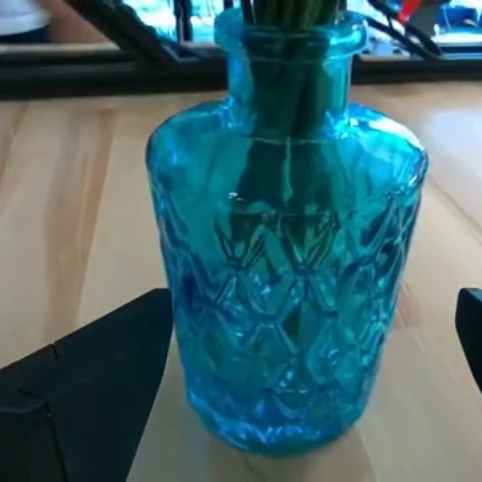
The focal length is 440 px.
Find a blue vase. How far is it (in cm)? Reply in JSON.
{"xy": [288, 172], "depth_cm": 8.3}
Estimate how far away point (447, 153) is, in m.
0.291
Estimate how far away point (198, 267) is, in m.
0.092
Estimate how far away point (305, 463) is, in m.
0.121
